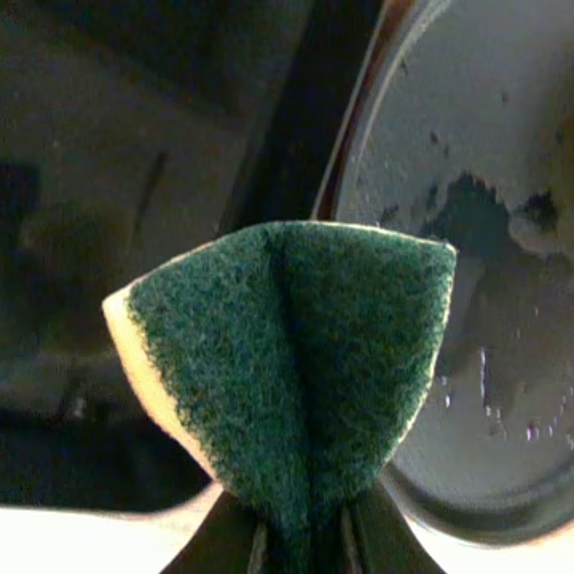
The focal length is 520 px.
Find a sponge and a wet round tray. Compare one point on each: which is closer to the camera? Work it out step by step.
Sponge: at (278, 332), depth ≈ 8.4 cm
Wet round tray: at (466, 174), depth ≈ 27.2 cm
Comparison: 8.4 < 27.2
Closer: sponge
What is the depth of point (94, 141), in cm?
17.9
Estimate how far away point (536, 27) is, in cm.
28.2
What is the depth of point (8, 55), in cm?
16.2
